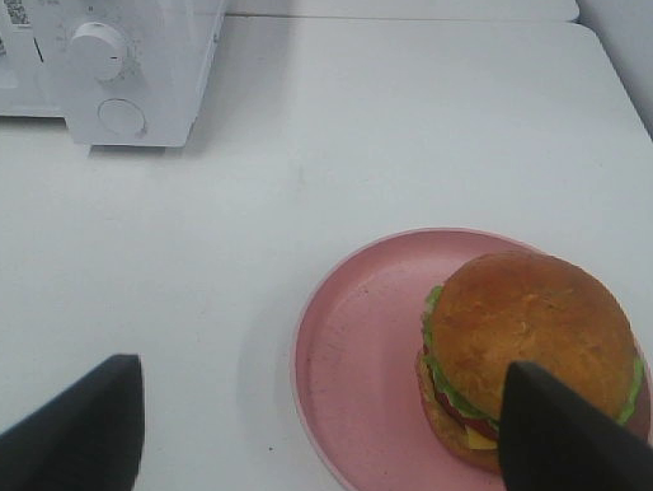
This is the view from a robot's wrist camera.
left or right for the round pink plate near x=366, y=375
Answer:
Right
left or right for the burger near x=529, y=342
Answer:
Right
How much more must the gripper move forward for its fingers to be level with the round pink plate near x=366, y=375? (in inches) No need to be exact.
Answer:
9 inches
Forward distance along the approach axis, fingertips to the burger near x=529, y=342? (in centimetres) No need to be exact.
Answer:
14 centimetres
